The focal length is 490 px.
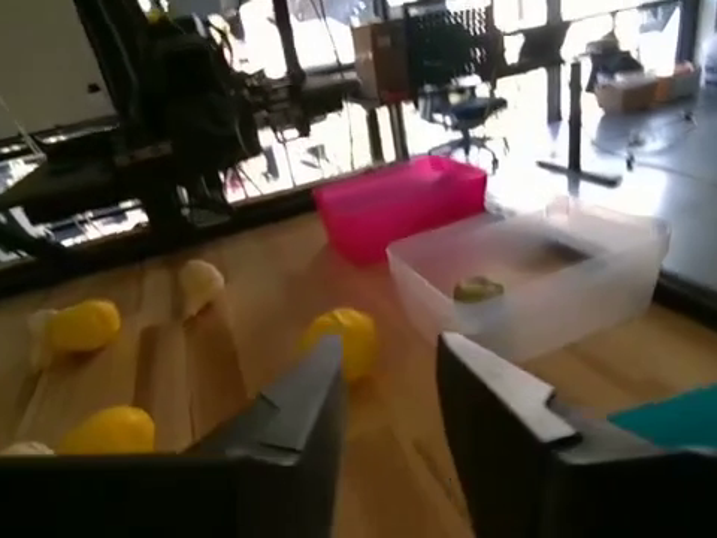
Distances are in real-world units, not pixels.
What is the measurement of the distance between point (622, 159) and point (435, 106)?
1.329 m

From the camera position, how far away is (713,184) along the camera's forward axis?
2.687 metres

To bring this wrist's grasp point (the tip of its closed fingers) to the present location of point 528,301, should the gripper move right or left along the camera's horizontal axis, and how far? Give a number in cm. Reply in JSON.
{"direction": "right", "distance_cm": 9.9}

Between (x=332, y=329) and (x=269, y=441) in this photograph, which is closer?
(x=269, y=441)

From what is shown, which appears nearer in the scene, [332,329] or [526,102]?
[332,329]

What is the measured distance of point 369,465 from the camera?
29.0 centimetres

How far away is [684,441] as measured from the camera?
0.651 ft

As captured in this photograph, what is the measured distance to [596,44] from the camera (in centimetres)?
303.9

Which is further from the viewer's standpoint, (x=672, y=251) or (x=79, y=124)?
(x=79, y=124)

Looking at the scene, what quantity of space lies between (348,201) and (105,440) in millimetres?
410

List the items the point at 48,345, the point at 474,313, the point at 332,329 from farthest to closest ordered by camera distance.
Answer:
the point at 48,345
the point at 332,329
the point at 474,313

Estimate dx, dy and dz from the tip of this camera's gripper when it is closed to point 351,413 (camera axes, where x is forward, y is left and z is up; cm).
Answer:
(22.3, 1.4, -8.0)

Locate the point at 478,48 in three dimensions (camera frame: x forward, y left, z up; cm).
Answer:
(237.4, -58.6, 107.6)

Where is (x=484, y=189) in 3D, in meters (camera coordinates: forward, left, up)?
(0.553, -0.143, 0.091)

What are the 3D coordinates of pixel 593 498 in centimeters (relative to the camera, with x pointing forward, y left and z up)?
(5.1, -2.5, -2.4)

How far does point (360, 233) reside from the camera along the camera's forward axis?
51.9 cm

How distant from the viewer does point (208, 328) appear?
0.471 meters

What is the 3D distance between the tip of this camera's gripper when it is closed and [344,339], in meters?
0.235

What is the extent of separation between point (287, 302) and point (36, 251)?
389mm

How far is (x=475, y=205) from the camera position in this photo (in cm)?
55.6

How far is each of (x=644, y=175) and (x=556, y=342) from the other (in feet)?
10.400

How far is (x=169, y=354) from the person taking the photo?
439mm

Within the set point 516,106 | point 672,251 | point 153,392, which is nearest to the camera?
point 153,392

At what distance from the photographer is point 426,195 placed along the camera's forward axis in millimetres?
525

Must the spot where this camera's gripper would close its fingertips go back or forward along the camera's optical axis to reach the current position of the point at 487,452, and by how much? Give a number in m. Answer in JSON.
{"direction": "back", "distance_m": 0.032}

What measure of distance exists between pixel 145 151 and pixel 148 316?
0.184 m

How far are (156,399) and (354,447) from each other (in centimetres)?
17.6
